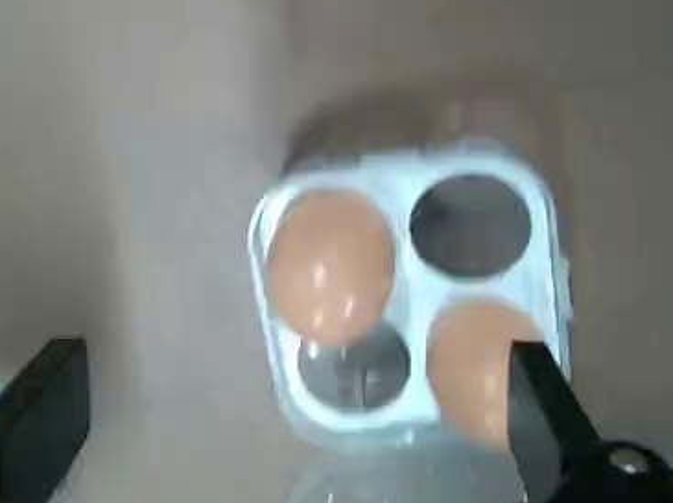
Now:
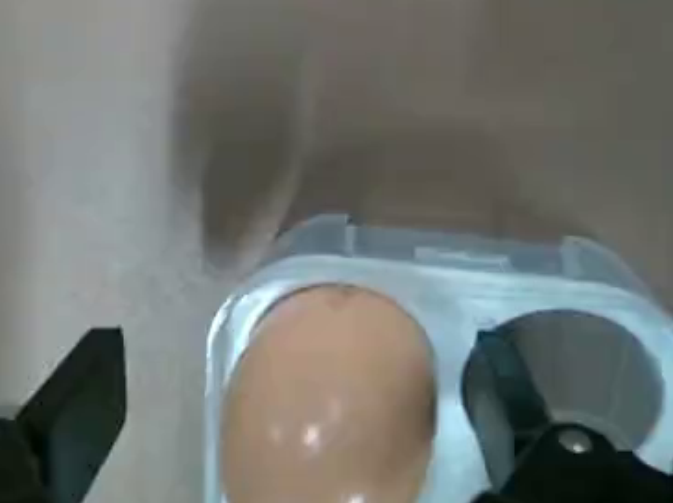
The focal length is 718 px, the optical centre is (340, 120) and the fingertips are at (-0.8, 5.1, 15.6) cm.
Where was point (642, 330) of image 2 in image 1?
[511, 177]
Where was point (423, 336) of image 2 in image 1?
[378, 208]
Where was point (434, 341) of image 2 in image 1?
[386, 210]
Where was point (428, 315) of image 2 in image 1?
[379, 196]
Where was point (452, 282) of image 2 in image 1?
[390, 172]
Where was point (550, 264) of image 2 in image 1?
[449, 147]
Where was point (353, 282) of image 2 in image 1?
[331, 182]
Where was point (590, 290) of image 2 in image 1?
[476, 158]
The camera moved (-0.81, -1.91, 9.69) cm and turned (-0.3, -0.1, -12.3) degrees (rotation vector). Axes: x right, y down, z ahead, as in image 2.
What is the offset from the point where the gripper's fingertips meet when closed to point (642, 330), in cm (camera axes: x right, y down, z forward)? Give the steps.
Same point in image 1: (511, 177)
Lens distortion: small
Corrected for the turn = (511, 177) rotated by (0.3, 0.1, 12.3) degrees = (497, 209)
Parallax in x = 497 - 642 = -145 px
Pixels from centre = 497 - 340 = 157 px
Depth = (focal length * move right - pixels from centre * move ahead) / parallax = (718 * (-0.81) - 157 * 9.69) / (-145) = (-581.58 - 1521.33) / (-145) = -2102.91 / (-145) = 14.5 cm
Right of the camera = (x - centre x) * depth / focal length = (642 - 340) * 14.5 / 718 = 6.1 cm
Down from the camera = (y - centre y) * depth / focal length = (330 - 120) * 14.5 / 718 = 4.2 cm
From the fingertips = (right, down, depth) - fingertips = (6.1, 4.2, 14.5) - (-0.8, 5.1, 15.6) = (6.9, -0.9, -1.1) cm
Between the fingers? no
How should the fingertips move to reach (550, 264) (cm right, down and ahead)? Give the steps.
Same point in image 1: (449, 147)
Lens distortion: small
Corrected for the turn = (449, 147) rotated by (0.3, 0.1, 12.3) degrees = (442, 166)
Parallax in x = 442 - 550 = -108 px
Pixels from centre = 442 - 340 = 102 px
Depth = (focal length * move right - pixels from centre * move ahead) / parallax = (718 * (-0.81) - 102 * 9.69) / (-108) = (-581.58 - 988.38) / (-108) = -1569.96 / (-108) = 14.5 cm
Right of the camera = (x - centre x) * depth / focal length = (550 - 340) * 14.5 / 718 = 4.2 cm
Down from the camera = (y - centre y) * depth / focal length = (264 - 120) * 14.5 / 718 = 2.9 cm
From the fingertips = (right, down, depth) - fingertips = (4.2, 2.9, 14.5) - (-0.8, 5.1, 15.6) = (5.0, -2.2, -1.1) cm
Between the fingers? no
